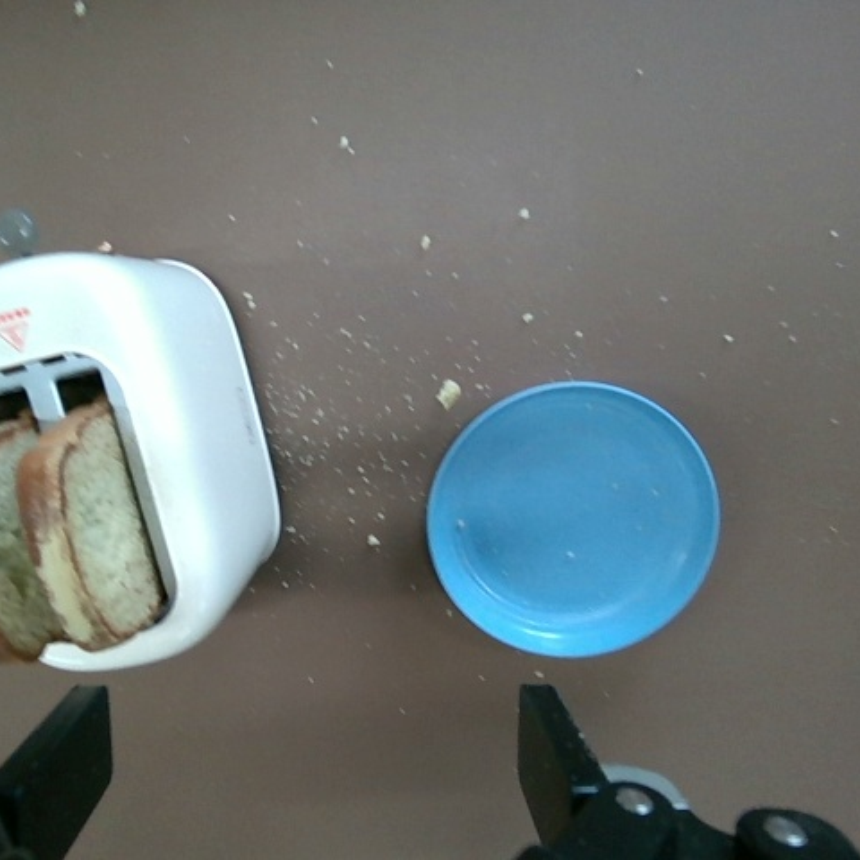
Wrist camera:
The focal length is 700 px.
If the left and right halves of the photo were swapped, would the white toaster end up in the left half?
no
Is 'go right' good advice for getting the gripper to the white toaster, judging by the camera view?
no
